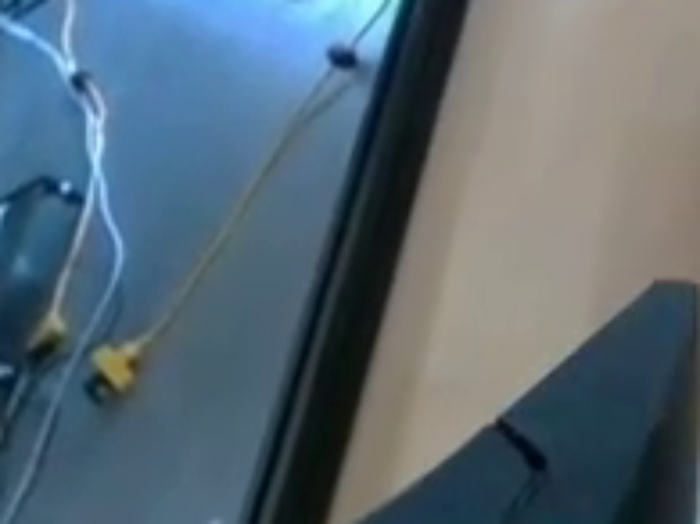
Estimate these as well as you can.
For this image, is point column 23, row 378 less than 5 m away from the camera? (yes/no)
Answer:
Yes.
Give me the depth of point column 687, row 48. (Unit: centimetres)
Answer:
Close to 34.8 cm.
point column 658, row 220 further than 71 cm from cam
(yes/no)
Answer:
No.
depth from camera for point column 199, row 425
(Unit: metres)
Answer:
I'd say 2.358 m.
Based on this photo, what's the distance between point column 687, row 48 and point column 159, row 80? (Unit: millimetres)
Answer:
They're about 3175 mm apart.
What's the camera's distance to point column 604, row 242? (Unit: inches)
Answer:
Its depth is about 13.3 in.
